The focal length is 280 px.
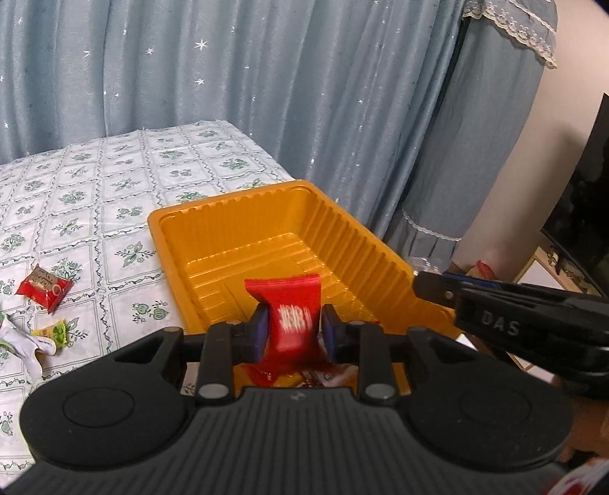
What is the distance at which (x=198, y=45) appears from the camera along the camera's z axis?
556 mm

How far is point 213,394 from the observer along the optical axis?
59 millimetres

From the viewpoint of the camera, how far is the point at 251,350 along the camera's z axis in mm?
96

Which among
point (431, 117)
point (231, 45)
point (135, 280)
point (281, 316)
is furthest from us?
point (431, 117)

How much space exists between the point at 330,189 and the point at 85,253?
1.131m

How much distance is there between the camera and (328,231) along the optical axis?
347mm

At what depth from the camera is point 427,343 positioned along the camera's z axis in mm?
83

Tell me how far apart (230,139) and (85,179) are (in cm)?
33.0

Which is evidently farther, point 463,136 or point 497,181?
point 497,181

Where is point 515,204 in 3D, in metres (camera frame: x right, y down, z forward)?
(1.106, -0.185, 1.122)

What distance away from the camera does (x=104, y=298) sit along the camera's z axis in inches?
9.82

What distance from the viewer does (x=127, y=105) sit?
0.571 metres

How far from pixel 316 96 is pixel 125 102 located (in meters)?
0.570

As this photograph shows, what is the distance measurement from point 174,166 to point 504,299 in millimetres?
516

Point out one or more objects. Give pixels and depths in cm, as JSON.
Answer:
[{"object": "orange tray", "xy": [267, 236], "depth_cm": 36.9}]

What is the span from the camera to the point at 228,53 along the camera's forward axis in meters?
0.603

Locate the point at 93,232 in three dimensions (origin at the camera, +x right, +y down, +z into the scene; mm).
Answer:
(-274, -12, 312)

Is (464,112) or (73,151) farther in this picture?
(464,112)
